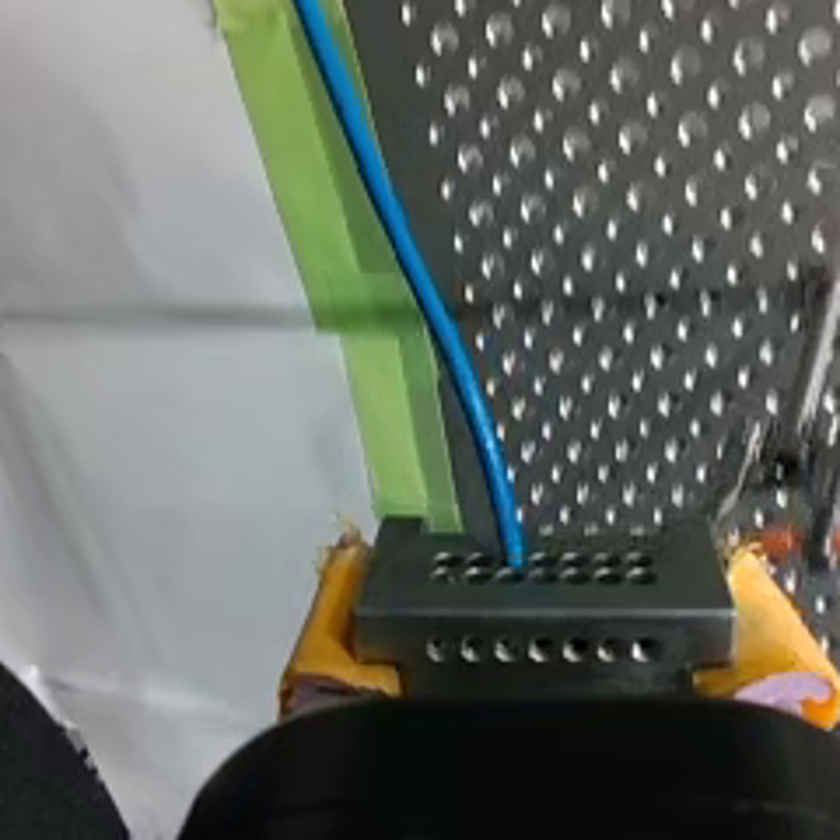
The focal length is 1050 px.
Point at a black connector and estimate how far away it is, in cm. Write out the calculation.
Position in the image: (544, 582)
Endpoints: (358, 607), (733, 607)
Apparent size = 733 - 358 = 375 px
Actual size ≈ 4.0 cm
Distance from the camera = focal length * actual size / apparent size = 1050 * 4.0 / 375 = 11.2 cm
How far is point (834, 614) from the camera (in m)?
0.415
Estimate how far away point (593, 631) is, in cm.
11.2
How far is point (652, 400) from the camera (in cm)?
39.5
